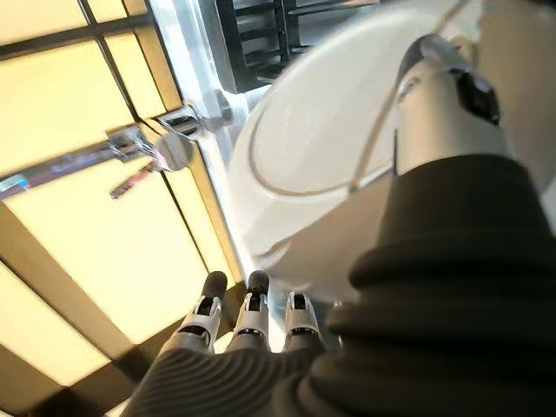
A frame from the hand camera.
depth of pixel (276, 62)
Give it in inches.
I'd say 10.8 in.
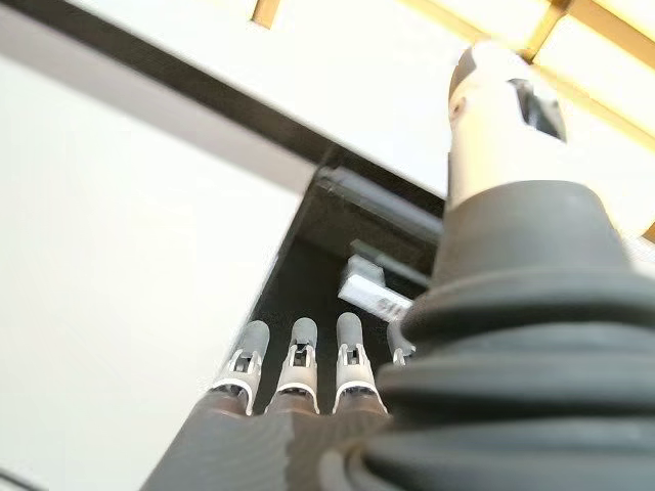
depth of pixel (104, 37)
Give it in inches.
I'd say 10.2 in.
